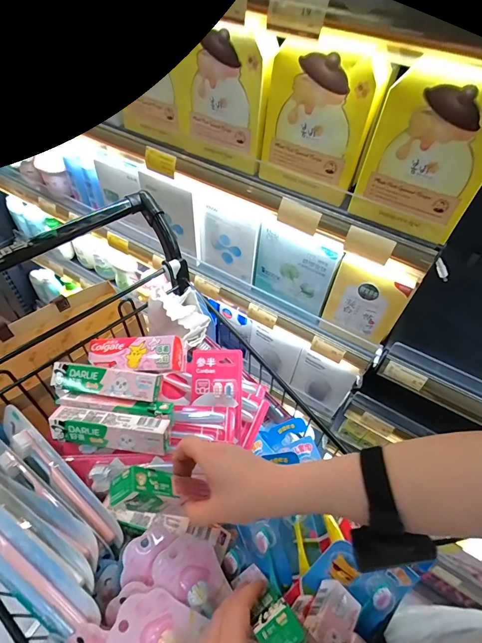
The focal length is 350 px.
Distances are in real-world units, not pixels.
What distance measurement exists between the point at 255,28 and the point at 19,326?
59.3 cm

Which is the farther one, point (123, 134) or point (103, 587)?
point (123, 134)

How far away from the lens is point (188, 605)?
1.164 ft

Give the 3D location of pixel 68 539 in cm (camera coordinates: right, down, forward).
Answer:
(-18.7, 23.6, 37.9)

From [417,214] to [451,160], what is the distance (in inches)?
2.90

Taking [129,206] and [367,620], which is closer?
[367,620]

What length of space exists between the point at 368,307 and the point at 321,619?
0.427m

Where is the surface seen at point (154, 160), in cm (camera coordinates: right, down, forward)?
(-15.2, -28.1, 61.3)

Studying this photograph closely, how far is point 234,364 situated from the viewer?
0.526m

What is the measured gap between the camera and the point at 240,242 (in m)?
0.675

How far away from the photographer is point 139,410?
0.450 meters

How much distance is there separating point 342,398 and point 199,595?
56.7cm

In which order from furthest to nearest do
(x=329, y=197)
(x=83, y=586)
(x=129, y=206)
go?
1. (x=129, y=206)
2. (x=329, y=197)
3. (x=83, y=586)

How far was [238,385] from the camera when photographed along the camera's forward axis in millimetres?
519

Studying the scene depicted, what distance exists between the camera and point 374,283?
558 mm

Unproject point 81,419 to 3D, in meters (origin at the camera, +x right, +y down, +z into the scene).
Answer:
(-0.201, 0.123, 0.442)

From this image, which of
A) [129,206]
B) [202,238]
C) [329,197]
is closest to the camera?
[329,197]

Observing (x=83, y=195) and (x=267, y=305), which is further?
(x=83, y=195)

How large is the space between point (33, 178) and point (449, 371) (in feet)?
3.495

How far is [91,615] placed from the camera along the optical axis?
1.118 feet

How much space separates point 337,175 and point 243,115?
0.511ft

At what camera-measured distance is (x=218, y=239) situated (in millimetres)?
703

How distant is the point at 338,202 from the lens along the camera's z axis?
495 millimetres
